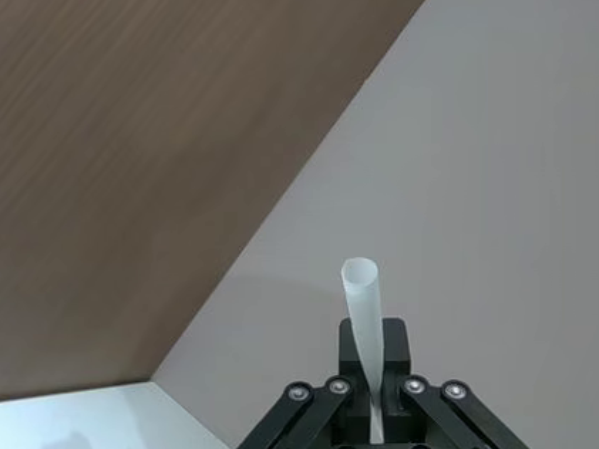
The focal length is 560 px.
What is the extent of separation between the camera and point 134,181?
1.724 feet

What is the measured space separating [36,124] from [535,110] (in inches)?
24.59

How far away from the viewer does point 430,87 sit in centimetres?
79.8

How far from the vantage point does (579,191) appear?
0.72 m

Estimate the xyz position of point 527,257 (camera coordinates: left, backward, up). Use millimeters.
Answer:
(-304, -725, -45)

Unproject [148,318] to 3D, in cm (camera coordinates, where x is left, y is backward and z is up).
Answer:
(18.8, -72.6, -11.9)

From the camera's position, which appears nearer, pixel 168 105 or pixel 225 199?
pixel 168 105

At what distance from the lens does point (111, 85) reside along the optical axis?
431mm

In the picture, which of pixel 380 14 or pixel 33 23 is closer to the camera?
pixel 33 23

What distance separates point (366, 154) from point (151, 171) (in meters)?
0.36

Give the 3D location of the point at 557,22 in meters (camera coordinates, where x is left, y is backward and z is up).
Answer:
(-0.366, -0.758, 0.289)

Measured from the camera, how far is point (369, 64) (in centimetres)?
80.3

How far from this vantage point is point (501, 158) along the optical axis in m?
0.75

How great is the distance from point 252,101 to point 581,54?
473mm

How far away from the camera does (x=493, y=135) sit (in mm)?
761

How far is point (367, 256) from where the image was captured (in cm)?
78.9

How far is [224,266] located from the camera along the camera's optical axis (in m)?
0.82

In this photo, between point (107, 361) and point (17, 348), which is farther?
point (107, 361)

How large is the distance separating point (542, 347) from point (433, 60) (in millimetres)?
430

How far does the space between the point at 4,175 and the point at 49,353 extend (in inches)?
9.88

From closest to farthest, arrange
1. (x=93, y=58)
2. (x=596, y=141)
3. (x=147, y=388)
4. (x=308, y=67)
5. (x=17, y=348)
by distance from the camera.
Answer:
1. (x=93, y=58)
2. (x=17, y=348)
3. (x=308, y=67)
4. (x=596, y=141)
5. (x=147, y=388)

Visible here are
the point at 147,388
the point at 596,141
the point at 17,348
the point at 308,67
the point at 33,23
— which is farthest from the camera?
the point at 147,388

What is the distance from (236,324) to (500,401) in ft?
1.24
